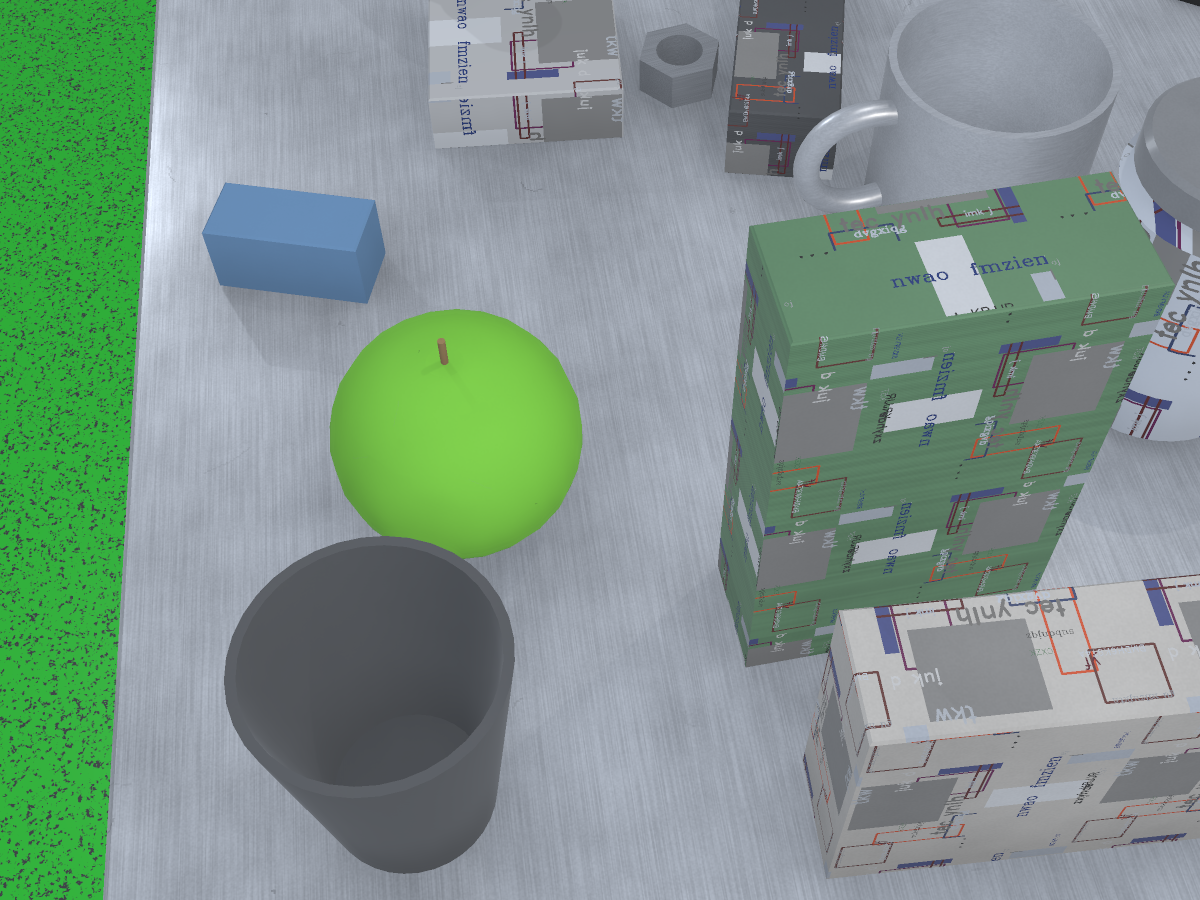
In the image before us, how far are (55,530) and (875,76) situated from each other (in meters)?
1.014

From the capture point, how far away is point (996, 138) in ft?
1.665

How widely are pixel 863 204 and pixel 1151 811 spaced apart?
10.19 inches

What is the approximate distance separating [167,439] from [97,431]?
981 millimetres

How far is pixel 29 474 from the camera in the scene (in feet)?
4.659

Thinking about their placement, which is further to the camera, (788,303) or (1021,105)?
(1021,105)

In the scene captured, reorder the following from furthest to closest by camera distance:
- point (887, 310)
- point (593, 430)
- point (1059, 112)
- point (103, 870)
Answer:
point (103, 870) > point (1059, 112) > point (593, 430) > point (887, 310)

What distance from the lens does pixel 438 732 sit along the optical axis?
457 millimetres

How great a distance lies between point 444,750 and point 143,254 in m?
0.258

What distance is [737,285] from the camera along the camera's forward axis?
22.41 inches

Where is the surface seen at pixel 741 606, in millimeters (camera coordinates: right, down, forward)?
(45, 50, 461)

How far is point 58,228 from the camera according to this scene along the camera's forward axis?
161.4cm

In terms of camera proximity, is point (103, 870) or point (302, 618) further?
point (103, 870)

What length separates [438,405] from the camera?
1.453 ft

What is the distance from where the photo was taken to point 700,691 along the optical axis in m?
0.468

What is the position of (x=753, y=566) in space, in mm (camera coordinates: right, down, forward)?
(46, 35, 429)

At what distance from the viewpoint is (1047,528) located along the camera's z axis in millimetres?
433
